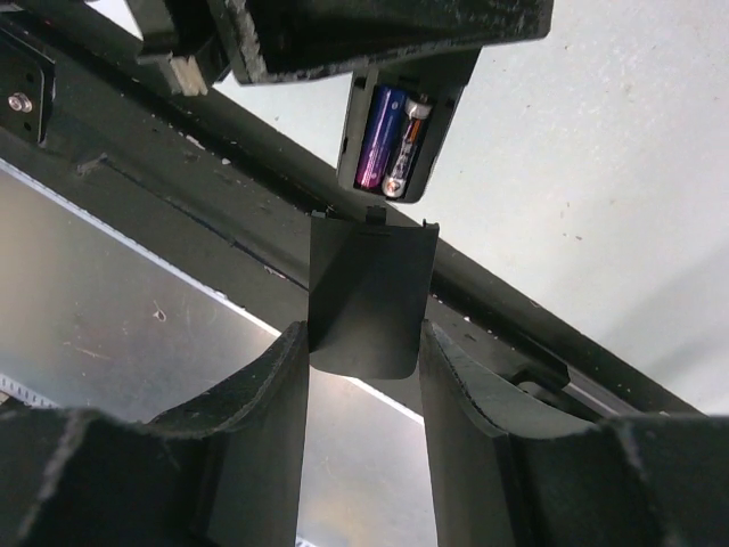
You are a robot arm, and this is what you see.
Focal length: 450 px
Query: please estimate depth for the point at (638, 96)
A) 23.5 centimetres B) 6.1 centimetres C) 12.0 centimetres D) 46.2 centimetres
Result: A) 23.5 centimetres
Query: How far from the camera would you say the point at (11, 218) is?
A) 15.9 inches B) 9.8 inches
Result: A) 15.9 inches
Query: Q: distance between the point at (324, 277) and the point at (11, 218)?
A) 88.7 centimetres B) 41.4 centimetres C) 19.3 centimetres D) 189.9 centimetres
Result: B) 41.4 centimetres
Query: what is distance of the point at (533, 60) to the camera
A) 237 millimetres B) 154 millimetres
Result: A) 237 millimetres
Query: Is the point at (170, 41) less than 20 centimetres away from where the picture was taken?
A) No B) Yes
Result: B) Yes
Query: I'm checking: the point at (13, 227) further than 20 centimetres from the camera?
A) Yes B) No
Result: A) Yes
